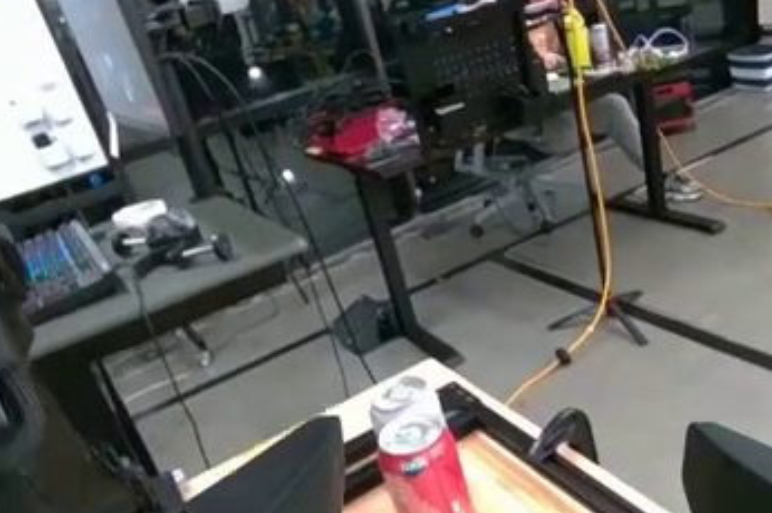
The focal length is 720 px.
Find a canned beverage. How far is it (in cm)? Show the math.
Location: (418, 458)
Opposite edges: (394, 498), (462, 475)
Size in pixels = √((462 - 394)² + (498 - 475)²) = 72 px
True size ≈ 5.9 cm
Depth = focal length × true size / size in pixels = 720 × 5.9 / 72 = 59.0 cm
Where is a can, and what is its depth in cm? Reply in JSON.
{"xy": [601, 45], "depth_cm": 311.7}
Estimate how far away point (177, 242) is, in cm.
115.3
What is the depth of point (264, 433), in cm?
254.6
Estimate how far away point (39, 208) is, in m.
2.95
